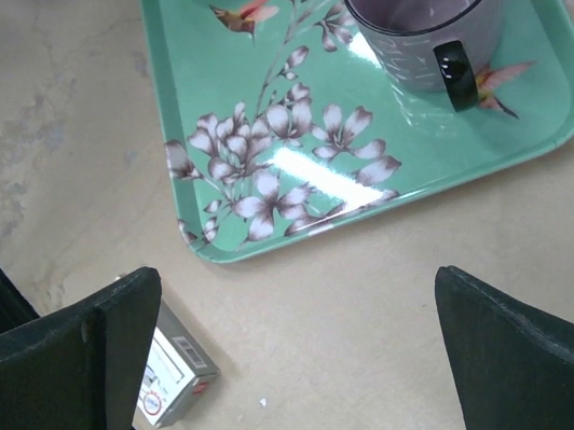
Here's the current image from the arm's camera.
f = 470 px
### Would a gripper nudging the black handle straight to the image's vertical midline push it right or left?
left

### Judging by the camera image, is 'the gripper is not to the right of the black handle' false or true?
true

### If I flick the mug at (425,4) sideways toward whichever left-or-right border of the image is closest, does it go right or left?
right

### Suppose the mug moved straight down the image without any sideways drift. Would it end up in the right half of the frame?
yes

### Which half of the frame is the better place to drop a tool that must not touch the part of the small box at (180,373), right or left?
right

